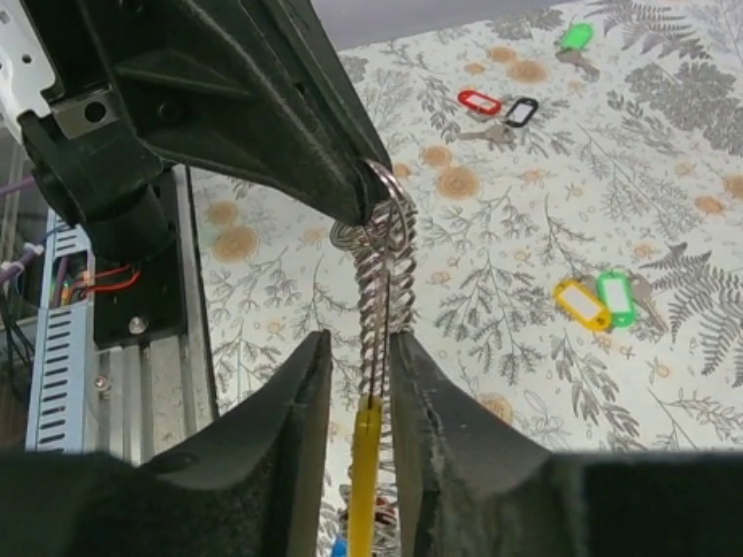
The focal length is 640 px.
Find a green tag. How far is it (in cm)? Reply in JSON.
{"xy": [614, 284], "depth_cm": 47.5}
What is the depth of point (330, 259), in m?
0.519
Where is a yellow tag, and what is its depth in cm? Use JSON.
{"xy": [575, 297], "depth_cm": 47.1}
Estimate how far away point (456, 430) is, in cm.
8.6
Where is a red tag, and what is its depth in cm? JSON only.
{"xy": [472, 99], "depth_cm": 63.2}
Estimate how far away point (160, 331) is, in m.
0.477
